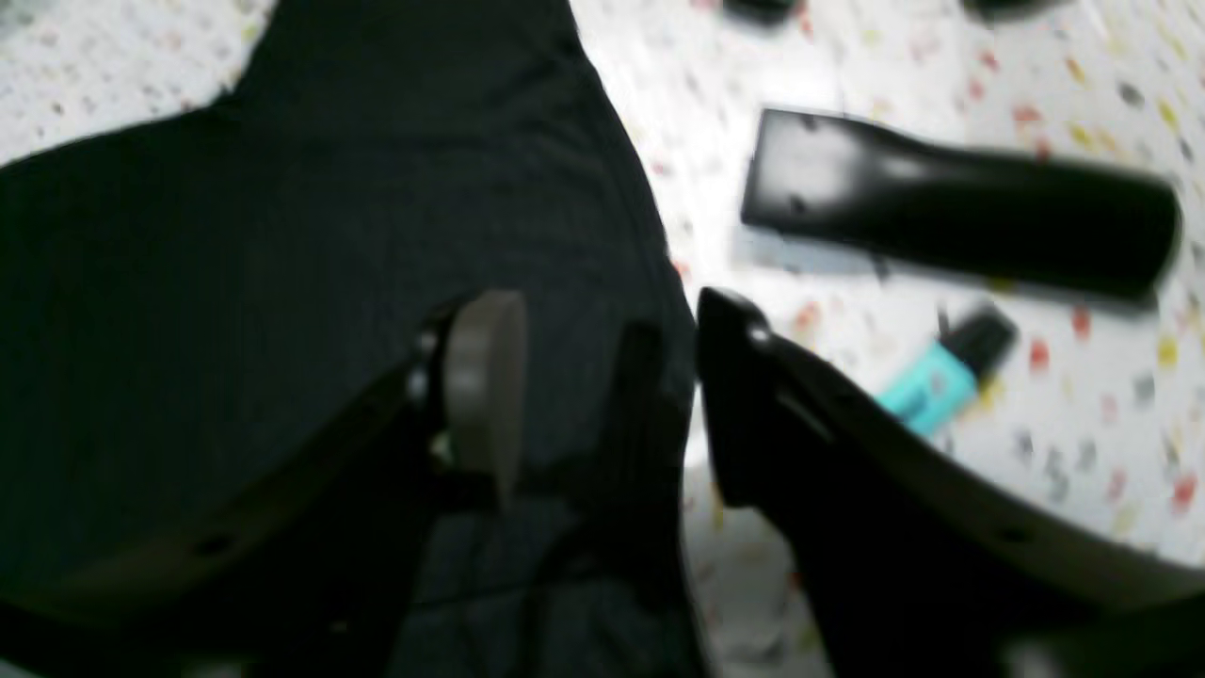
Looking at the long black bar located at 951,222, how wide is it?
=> approx. 5.1 cm
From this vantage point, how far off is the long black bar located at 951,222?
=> approx. 22.4 cm
